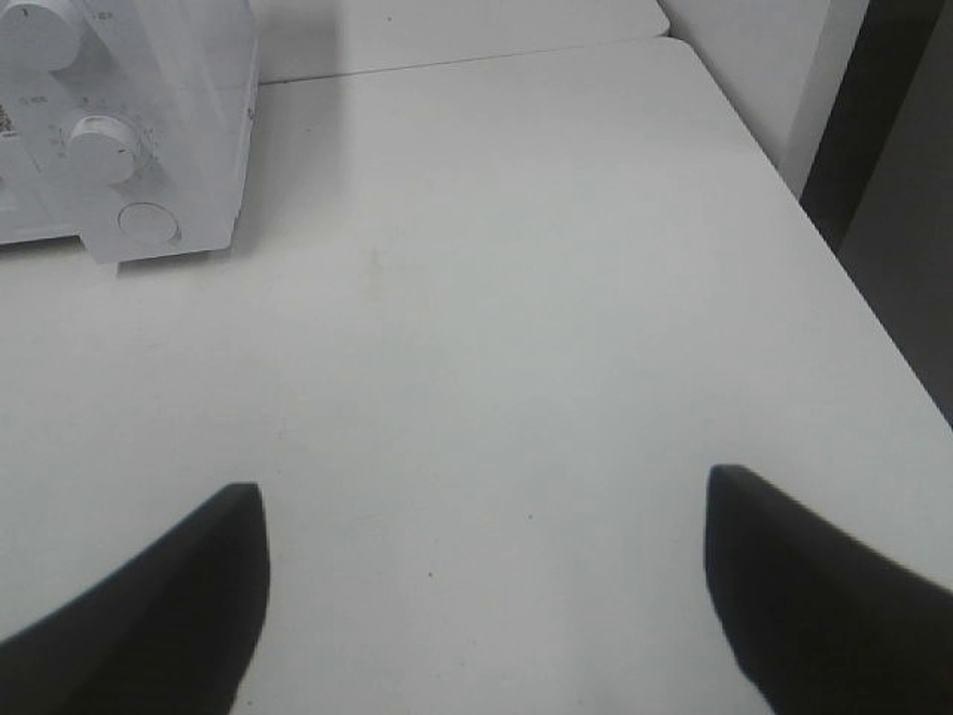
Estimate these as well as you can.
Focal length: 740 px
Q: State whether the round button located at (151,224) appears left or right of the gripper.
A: left
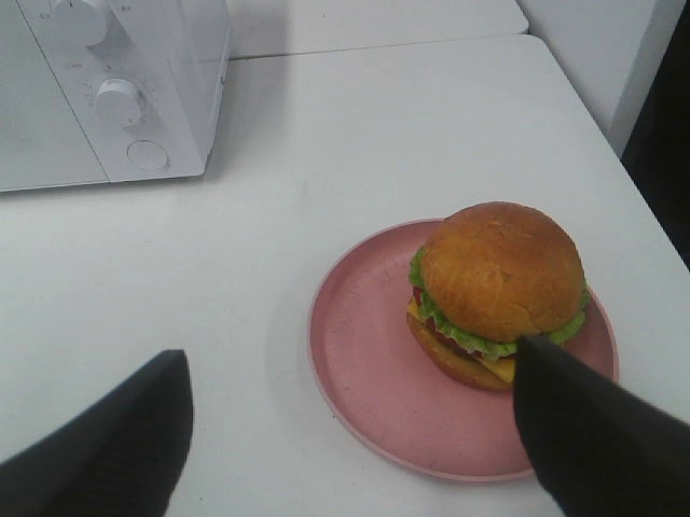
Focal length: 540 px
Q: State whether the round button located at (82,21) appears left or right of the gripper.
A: left
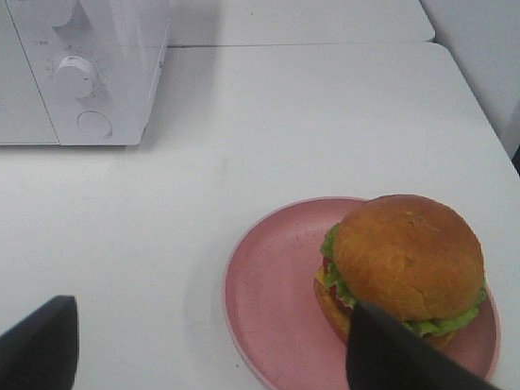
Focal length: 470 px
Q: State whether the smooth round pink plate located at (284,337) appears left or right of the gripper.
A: right
